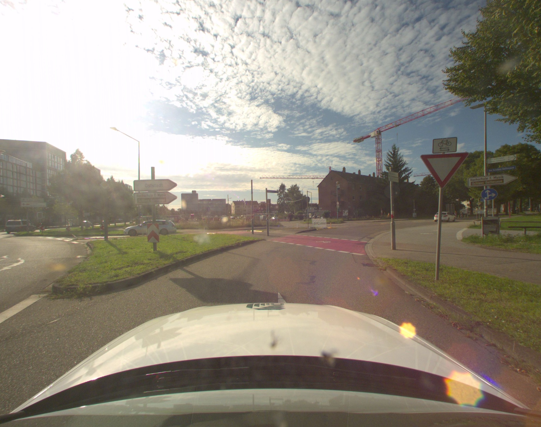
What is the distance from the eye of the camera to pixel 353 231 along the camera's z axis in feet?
66.1

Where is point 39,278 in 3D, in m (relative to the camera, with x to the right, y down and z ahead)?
(-6.14, 1.70, 5.89)

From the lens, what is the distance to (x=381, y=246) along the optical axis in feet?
36.8

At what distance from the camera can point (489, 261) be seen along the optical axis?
7.08 metres

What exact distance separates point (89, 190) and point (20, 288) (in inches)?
1795

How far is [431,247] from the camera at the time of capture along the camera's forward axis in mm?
10391

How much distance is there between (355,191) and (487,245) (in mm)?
52572

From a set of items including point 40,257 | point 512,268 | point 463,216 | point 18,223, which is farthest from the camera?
point 463,216

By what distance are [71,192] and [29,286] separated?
142 feet

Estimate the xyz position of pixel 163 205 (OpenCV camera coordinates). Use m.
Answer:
(-4.41, -0.31, 9.32)

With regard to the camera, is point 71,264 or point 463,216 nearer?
point 71,264

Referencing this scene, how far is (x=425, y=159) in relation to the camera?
521 cm

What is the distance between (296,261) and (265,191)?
10.4m

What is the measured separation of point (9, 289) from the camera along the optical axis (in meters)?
4.86

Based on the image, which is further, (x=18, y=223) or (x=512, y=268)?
(x=18, y=223)

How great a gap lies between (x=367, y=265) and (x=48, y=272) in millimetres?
9559

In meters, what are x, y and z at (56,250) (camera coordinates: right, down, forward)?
(-11.22, 1.88, 11.61)

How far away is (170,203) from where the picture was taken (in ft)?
30.2

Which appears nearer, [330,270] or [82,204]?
[330,270]

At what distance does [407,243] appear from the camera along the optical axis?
11862 mm

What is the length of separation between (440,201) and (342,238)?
62.8 meters

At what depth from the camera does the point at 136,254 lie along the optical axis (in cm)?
841

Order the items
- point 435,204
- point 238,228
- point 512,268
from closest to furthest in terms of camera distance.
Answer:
point 512,268, point 238,228, point 435,204
